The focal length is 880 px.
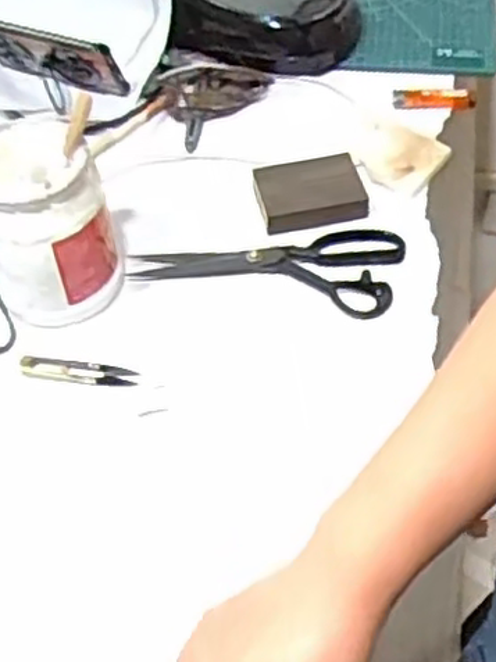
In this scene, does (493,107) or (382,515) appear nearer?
(382,515)

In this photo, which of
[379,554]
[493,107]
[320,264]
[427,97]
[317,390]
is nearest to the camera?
[379,554]

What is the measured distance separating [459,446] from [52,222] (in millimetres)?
455

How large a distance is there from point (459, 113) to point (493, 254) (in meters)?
0.58

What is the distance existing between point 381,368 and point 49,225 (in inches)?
12.14

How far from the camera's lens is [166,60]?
1.11m

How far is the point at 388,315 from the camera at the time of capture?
804mm

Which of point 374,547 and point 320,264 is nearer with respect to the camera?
point 374,547

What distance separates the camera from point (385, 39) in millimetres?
1127

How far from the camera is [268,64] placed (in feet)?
3.58

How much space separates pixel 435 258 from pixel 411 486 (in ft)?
1.57

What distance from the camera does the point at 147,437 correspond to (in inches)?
29.02

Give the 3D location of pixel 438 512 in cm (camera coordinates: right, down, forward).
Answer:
(8.7, 8.3, 39.9)

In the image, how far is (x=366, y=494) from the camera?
1.358ft

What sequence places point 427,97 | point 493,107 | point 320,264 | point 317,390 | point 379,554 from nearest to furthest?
point 379,554, point 317,390, point 320,264, point 427,97, point 493,107

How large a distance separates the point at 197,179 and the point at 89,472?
37.7 centimetres

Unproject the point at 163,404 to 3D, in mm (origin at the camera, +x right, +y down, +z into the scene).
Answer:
(-73, 64, 756)

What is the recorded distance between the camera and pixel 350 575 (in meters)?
0.40

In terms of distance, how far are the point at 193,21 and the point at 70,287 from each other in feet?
1.53

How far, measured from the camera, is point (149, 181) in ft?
3.13

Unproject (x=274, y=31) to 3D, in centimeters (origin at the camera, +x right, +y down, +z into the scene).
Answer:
(3.2, -36.8, 111.4)

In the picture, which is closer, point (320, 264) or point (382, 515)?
point (382, 515)

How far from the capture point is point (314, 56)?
1110 mm
